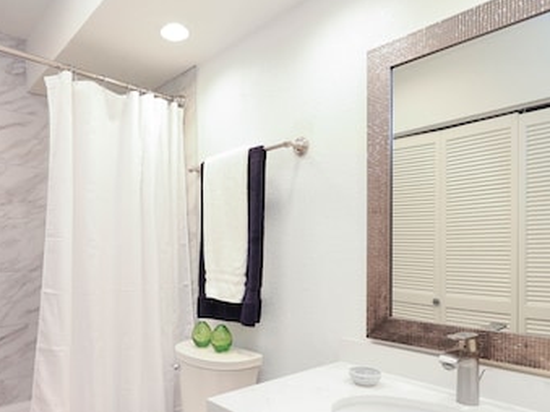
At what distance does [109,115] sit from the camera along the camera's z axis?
5.89ft

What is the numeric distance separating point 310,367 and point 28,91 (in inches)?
85.7

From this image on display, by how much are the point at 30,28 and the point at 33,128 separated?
546mm

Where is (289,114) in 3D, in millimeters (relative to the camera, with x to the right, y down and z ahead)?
(45, -344, 1647)

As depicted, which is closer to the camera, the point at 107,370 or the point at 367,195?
the point at 367,195

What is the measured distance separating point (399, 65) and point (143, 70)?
1.34 metres

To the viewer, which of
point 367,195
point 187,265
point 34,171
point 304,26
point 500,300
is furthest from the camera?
point 34,171

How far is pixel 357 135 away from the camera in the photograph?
1419 mm

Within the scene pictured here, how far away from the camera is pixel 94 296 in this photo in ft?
5.37

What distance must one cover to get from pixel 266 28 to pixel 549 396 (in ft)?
4.98

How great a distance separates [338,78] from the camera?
1493 millimetres

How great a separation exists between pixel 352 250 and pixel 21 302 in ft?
6.39

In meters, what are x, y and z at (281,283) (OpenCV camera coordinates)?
(0.02, 0.30, 1.62)

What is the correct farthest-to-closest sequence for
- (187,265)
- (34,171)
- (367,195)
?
1. (34,171)
2. (187,265)
3. (367,195)

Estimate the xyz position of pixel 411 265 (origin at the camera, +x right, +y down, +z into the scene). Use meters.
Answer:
(0.39, 0.18, 1.27)

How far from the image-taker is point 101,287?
5.48 ft

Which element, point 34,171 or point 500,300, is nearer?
point 500,300

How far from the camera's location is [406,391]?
3.74 feet

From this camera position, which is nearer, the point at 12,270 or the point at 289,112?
the point at 289,112

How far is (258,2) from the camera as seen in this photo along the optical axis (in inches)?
63.4

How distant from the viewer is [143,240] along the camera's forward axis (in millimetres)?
1811

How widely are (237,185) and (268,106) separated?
0.35 m

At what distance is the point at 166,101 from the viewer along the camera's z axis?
1.98m
